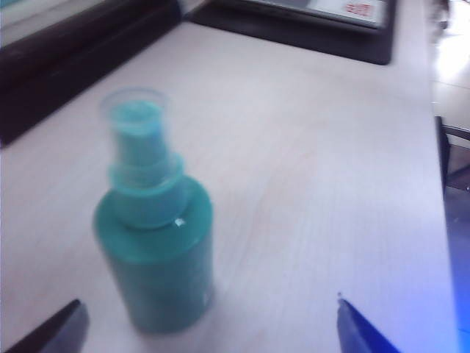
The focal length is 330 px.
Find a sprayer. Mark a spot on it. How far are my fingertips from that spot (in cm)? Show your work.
Where the fingertips would meet: at (208, 311), depth ≈ 9.5 cm
Sprayer: at (158, 258), depth ≈ 11.5 cm
Forward = object depth - fingertip depth = 11.5 - 9.5 = 2.0 cm
Right of the fingertips ≈ -1.9 cm
Down from the fingertips ≈ -1.0 cm
Distance = sqrt(forward^2 + right^2 + down^2) = sqrt(2.0^2 + (-1.9)^2 + (-1.0)^2) = 2.9 cm
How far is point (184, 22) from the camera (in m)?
0.436
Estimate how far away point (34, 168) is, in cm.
23.8
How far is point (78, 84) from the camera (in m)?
0.305
